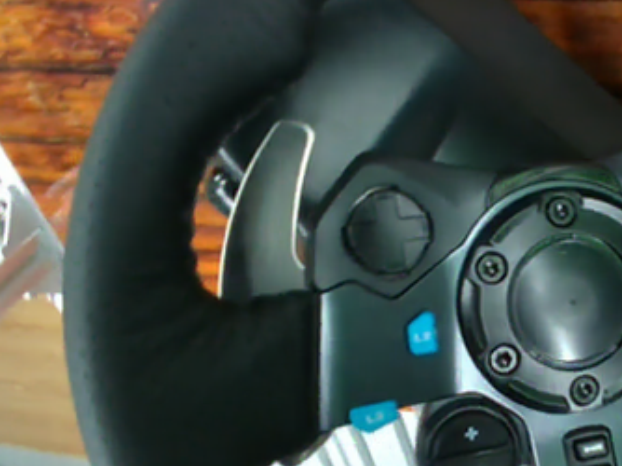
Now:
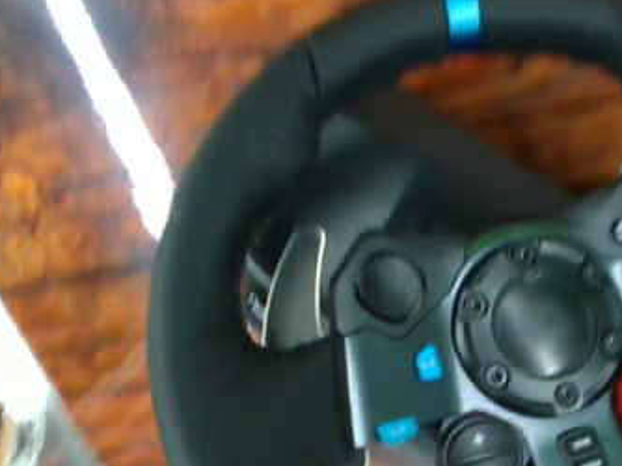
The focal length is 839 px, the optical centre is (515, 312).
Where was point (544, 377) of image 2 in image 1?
[561, 365]
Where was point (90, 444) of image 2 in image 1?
[57, 236]
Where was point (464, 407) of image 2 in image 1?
[459, 388]
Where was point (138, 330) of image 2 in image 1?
hidden
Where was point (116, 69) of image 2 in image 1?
out of view
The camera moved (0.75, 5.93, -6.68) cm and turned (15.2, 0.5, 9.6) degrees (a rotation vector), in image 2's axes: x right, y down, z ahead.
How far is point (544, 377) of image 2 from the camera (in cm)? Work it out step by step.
In image 1: (561, 365)
Lens distortion: small
With the camera's turn undone = (561, 365) rotated by (-15.2, -0.5, -9.6) degrees = (584, 588)
Shift in y = 588 - 377 = 211 px
Pixels from centre = 588 - 312 = 276 px
Depth = (focal length * move down - pixels from centre * move ahead) / shift = (839 * 5.93 - 276 * (-6.68)) / 211 = (4975.27 - (-1843.68)) / 211 = 6818.95 / 211 = 32.3 cm
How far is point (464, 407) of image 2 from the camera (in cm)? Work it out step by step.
In image 1: (459, 388)
Lens distortion: small
With the camera's turn undone = (459, 388) rotated by (-15.2, -0.5, -9.6) degrees = (482, 632)
Shift in y = 632 - 407 = 225 px
Pixels from centre = 632 - 312 = 320 px
Depth = (focal length * move down - pixels from centre * move ahead) / shift = (839 * 5.93 - 320 * (-6.68)) / 225 = (4975.27 - (-2137.6)) / 225 = 7112.87 / 225 = 31.6 cm
